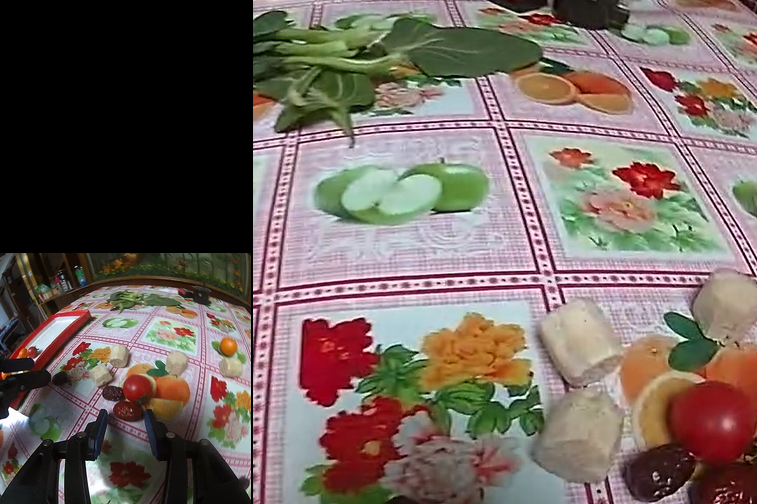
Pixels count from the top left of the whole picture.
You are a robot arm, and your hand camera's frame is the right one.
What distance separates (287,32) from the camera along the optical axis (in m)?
0.36

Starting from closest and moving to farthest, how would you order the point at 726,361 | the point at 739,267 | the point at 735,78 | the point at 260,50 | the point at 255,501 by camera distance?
the point at 255,501 < the point at 726,361 < the point at 739,267 < the point at 260,50 < the point at 735,78

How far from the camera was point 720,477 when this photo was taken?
0.17 metres

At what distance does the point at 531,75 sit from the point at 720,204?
160 mm

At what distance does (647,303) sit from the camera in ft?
0.78

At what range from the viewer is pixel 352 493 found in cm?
15.9

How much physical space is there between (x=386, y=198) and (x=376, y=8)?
0.940ft

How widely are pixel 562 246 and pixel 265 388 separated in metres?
0.15

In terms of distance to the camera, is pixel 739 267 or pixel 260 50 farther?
pixel 260 50

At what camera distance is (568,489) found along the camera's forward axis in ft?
0.56

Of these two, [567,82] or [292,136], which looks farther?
[567,82]

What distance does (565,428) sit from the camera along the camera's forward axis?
16.6cm

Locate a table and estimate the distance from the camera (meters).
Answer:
(435,278), 0.229 meters

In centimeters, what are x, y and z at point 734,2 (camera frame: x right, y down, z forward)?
(29.6, -33.1, 58.8)

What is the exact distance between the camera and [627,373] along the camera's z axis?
0.689ft

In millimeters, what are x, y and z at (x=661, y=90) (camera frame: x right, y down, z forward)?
(123, -130, 397)

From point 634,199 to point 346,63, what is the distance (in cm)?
20.2

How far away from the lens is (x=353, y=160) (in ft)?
0.93
